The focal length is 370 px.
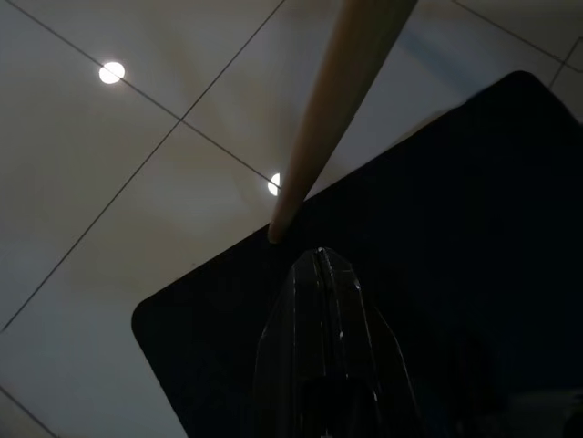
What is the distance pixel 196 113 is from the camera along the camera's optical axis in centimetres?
76.2

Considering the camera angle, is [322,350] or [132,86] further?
[132,86]

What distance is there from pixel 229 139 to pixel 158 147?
0.473 feet

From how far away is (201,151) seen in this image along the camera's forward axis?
0.74 metres

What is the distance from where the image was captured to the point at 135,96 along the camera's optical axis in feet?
2.53

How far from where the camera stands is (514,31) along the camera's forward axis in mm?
843

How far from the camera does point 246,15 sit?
0.82 metres

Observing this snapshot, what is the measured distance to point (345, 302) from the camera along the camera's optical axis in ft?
0.26

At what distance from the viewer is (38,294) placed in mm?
678

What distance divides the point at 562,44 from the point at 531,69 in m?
0.10

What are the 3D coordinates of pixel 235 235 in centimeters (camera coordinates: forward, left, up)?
(71.1, 11.8, -3.0)

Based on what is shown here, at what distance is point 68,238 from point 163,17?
0.53 meters

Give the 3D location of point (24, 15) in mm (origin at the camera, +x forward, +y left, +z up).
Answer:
(820, 624, 467)

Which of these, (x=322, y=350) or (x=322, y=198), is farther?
(x=322, y=198)

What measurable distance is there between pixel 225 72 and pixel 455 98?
0.51 meters

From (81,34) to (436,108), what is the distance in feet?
2.67

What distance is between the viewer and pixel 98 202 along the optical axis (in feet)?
2.36

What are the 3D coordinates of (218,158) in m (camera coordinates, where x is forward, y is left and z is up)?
(0.742, 0.159, 0.126)

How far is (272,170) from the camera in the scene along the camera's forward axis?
2.442ft

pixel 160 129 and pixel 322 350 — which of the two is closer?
pixel 322 350

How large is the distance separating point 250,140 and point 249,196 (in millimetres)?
120
